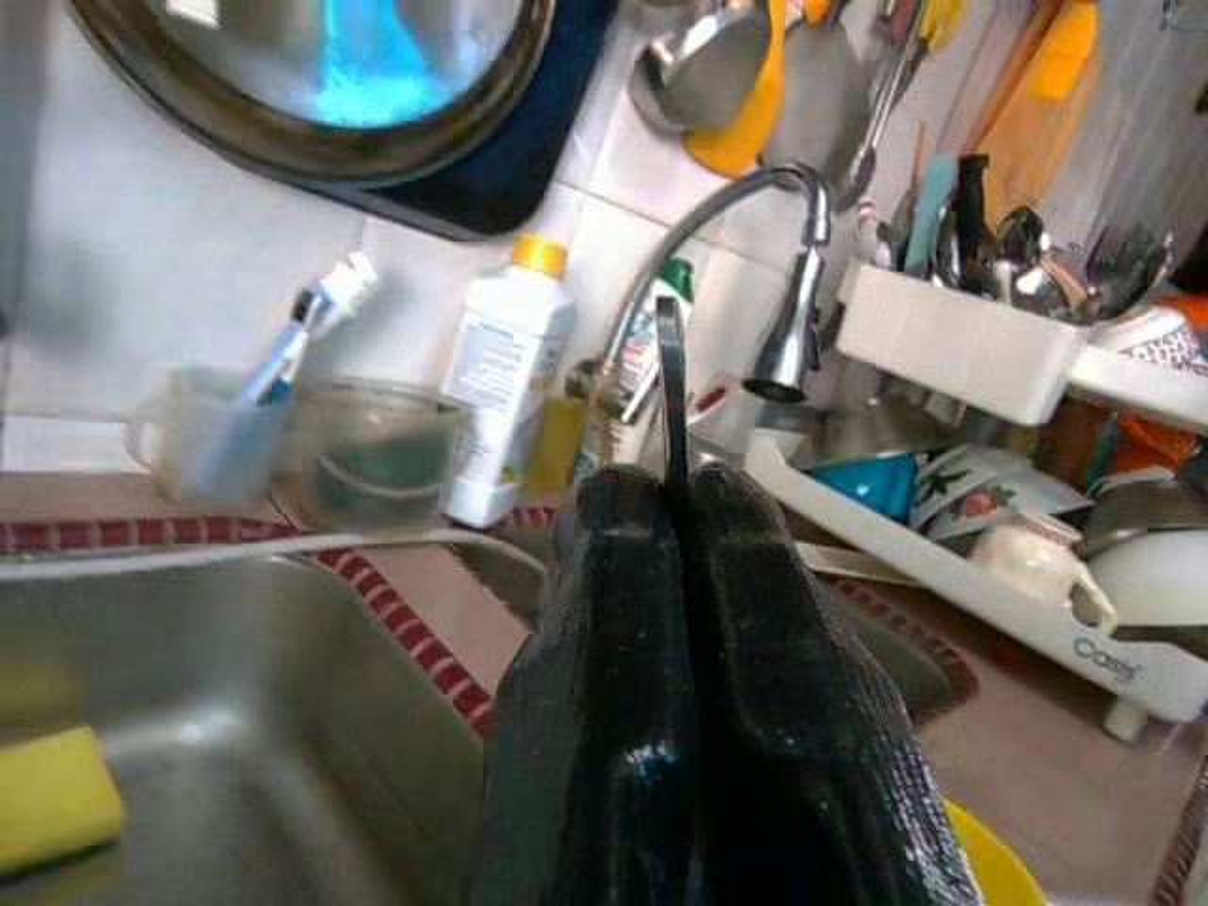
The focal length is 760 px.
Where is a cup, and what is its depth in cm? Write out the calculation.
Location: (212, 453)
Endpoints: (131, 417), (274, 456)
Apparent size = √((274 - 131)² + (456 - 417)²) = 148 px
Actual size ≈ 9.4 cm
Depth = focal length · actual size / apparent size = 760 · 9.4 / 148 = 48.3 cm
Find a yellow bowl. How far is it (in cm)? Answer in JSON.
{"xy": [1005, 878], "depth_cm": 31.4}
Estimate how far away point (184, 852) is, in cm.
43.9
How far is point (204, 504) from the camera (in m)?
0.487
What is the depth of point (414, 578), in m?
0.505
